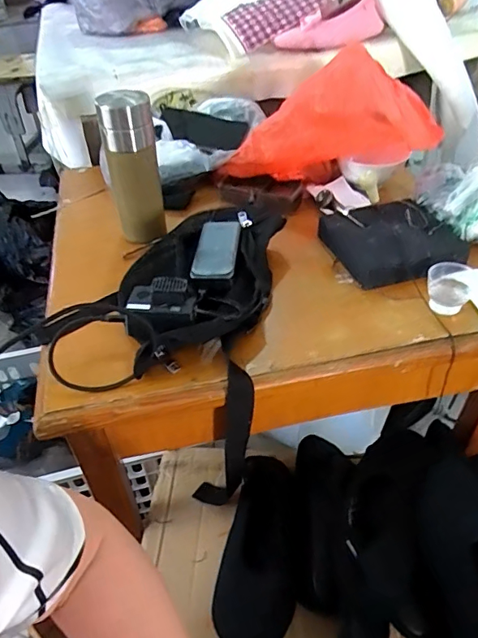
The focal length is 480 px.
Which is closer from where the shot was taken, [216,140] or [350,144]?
[350,144]

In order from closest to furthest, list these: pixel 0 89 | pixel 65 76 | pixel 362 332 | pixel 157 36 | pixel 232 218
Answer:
pixel 362 332, pixel 232 218, pixel 65 76, pixel 157 36, pixel 0 89

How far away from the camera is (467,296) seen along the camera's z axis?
56.9cm

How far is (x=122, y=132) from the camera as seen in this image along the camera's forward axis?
616 mm

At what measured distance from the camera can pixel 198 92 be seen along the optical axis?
899 mm

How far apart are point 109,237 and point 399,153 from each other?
0.464m

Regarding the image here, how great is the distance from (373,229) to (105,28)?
813mm

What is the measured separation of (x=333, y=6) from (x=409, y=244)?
1.782 feet

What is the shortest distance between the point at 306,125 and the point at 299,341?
0.375 metres

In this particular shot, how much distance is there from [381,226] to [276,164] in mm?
216

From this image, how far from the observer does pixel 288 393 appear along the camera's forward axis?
1.760 feet

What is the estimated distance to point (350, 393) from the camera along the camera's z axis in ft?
1.894

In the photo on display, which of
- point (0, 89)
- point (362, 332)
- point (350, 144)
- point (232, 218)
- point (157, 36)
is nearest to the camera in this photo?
point (362, 332)

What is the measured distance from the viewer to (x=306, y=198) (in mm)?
796

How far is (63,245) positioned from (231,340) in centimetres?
37.7

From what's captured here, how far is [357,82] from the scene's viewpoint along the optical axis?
0.724m

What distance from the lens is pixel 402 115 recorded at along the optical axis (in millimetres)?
705

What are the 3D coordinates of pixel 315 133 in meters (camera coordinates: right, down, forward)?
(0.115, -0.278, 0.755)

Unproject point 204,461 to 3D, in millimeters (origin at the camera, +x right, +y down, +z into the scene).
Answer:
(-58, 234, 767)

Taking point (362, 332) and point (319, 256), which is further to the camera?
point (319, 256)

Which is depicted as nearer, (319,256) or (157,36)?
(319,256)

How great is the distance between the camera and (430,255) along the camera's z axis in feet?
2.003

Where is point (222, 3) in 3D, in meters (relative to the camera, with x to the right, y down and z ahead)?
(-0.036, -0.654, 1.055)
